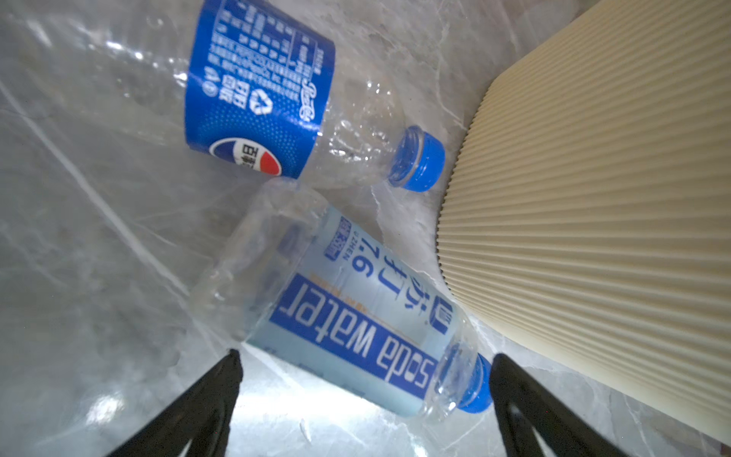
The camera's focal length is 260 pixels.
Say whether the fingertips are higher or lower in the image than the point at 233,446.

Higher.

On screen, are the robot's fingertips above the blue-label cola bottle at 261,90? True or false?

False.

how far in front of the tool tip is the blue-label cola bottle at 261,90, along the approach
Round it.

3 cm.

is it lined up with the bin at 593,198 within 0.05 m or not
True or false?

False.

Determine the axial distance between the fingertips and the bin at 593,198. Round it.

3 cm.

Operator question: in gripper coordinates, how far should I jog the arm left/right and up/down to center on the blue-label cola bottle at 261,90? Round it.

3 cm to the left / 9 cm up.

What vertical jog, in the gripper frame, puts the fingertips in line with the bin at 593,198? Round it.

5 cm up.

